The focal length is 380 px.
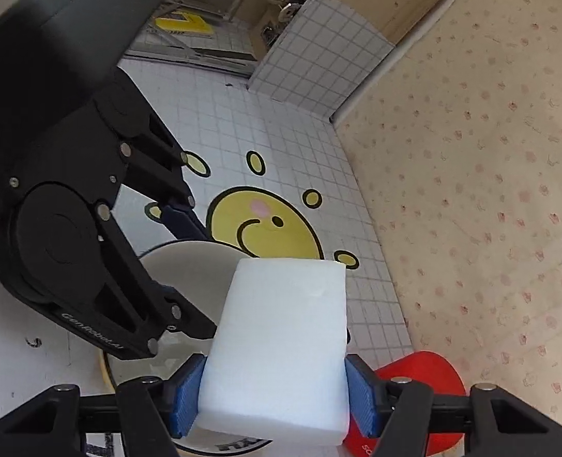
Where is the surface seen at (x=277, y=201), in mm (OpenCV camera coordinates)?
(-3, -26, 371)

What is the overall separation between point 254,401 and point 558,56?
37.3 centimetres

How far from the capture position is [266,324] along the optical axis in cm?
14.1

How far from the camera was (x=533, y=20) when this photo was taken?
281 millimetres

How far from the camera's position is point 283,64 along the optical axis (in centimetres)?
44.3

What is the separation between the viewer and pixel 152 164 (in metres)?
0.189

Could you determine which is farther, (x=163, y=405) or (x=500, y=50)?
(x=500, y=50)

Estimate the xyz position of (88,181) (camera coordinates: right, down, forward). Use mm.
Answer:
(-76, -20, 139)

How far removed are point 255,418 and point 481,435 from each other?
73mm

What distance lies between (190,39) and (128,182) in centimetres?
36.7

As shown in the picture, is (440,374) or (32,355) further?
(440,374)

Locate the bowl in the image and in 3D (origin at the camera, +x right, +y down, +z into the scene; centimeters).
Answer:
(194, 270), at (-5.0, 2.3, 21.7)

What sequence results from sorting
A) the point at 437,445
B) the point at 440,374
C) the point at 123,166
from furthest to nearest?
the point at 440,374 → the point at 437,445 → the point at 123,166

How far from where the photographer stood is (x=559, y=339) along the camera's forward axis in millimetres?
239

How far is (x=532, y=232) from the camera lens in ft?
0.911

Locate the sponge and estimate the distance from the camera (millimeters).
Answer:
(282, 347), 133 millimeters

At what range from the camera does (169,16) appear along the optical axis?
1.513 ft

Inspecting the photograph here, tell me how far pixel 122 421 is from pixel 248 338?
71 millimetres

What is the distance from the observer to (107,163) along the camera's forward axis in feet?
0.503
